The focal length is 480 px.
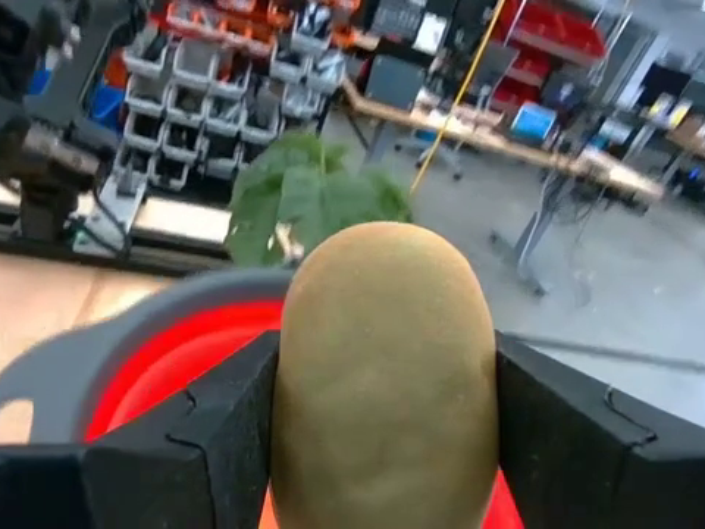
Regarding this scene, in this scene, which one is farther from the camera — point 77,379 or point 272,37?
point 272,37

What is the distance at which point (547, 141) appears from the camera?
2.546 metres

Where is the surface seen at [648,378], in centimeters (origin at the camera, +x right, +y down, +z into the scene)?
(155.5, 60.0, 254.5)

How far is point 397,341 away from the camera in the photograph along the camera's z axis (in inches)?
3.37

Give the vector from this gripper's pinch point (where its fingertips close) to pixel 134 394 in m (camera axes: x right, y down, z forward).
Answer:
(-0.092, 0.032, 0.073)

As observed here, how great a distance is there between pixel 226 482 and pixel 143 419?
15mm

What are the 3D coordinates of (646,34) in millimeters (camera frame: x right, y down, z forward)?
(2946, -2306, 4854)

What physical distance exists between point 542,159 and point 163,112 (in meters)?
1.797

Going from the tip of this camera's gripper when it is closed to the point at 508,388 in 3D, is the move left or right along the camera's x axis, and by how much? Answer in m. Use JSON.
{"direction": "right", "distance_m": 0.023}

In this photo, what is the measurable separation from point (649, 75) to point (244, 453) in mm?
5969

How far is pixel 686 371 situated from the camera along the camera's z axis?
108.19 inches

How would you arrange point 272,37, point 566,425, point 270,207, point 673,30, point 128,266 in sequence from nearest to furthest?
point 566,425 < point 270,207 < point 128,266 < point 272,37 < point 673,30

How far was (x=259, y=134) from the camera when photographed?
2091 millimetres

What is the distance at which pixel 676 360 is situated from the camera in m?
2.804

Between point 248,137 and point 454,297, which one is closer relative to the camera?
point 454,297

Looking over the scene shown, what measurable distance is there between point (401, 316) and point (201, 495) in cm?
4.5

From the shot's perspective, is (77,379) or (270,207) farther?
(270,207)

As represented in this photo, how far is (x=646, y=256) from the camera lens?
13.986 ft

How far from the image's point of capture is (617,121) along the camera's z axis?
508.2cm

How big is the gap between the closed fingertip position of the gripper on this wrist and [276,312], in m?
0.141

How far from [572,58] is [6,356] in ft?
18.490

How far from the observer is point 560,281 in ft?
10.588

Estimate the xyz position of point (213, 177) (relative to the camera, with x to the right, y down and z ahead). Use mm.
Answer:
(-637, -399, 2133)

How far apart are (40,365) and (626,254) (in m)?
4.668

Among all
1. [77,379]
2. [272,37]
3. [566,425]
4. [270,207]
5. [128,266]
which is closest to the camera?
[566,425]

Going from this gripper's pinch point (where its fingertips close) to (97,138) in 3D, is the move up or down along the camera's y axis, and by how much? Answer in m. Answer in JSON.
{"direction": "up", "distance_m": 0.106}

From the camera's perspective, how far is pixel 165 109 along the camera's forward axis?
1.954m
